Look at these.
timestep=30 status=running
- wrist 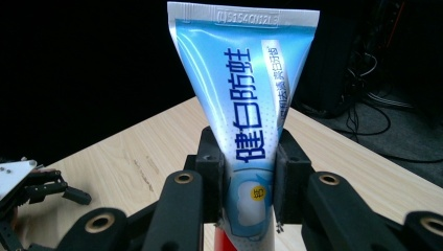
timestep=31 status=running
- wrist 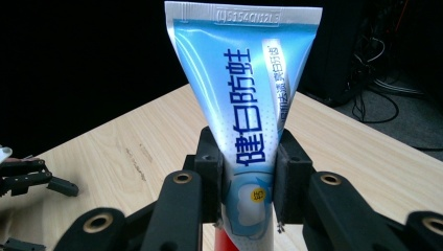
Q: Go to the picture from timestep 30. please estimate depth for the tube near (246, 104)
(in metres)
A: It's roughly 0.09 metres from the lens.
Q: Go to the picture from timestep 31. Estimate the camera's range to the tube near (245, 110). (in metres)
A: I'd estimate 0.08 metres.
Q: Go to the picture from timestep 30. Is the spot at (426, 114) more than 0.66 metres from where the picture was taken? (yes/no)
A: Yes
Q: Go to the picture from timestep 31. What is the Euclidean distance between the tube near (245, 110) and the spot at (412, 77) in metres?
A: Somewhere around 1.85 metres.
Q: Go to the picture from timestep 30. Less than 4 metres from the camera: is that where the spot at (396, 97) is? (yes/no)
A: Yes
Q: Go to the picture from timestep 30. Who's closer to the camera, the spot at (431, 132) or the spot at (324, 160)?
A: The spot at (324, 160), I think.
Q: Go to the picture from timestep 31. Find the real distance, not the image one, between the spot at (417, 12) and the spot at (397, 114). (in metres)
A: The distance is about 0.61 metres.
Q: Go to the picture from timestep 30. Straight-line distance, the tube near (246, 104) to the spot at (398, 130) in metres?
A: 1.66 metres
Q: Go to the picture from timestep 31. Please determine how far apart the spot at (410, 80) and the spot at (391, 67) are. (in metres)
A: Around 0.14 metres.
